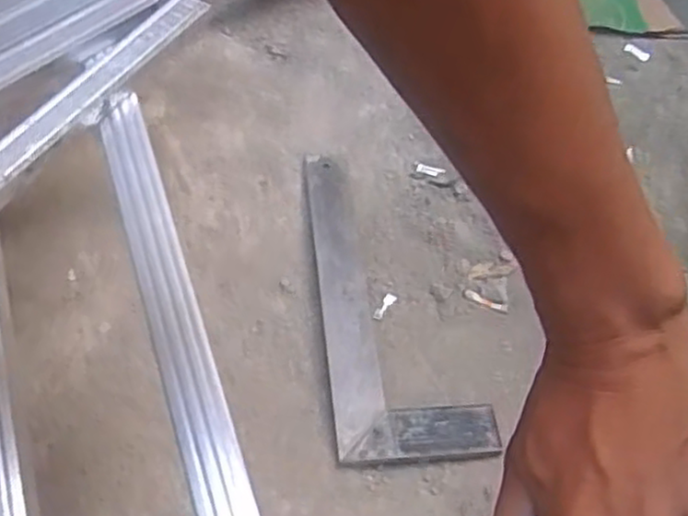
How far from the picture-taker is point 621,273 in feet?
0.86

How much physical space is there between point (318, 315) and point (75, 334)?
19.3 cm

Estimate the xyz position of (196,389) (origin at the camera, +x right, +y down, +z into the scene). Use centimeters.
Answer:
(-7.8, 7.0, 39.0)

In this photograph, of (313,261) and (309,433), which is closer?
(309,433)

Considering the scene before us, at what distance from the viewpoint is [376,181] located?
2.334ft

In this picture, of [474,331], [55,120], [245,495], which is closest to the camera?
[245,495]

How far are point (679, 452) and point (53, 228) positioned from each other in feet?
1.75

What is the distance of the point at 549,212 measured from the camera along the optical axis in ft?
0.81

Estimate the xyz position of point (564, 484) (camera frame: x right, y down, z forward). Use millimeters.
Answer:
(83, 85, 278)

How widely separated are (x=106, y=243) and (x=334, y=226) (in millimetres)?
197

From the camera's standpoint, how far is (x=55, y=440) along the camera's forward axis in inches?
20.49

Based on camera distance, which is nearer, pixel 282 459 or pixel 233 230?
pixel 282 459

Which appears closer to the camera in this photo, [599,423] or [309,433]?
[599,423]

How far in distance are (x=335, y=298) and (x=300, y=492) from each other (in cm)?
16.6

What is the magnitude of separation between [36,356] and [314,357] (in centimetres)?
21.1

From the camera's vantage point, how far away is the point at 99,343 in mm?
570

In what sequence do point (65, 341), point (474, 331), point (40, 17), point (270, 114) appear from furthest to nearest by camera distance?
point (270, 114) → point (474, 331) → point (65, 341) → point (40, 17)

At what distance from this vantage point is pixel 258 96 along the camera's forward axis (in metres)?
0.73

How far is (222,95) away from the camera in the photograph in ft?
2.38

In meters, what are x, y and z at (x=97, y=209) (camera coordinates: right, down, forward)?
(-0.218, -0.043, 0.649)

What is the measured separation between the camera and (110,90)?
1.556ft

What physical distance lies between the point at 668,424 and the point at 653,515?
0.03 m

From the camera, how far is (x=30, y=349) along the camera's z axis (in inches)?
21.64
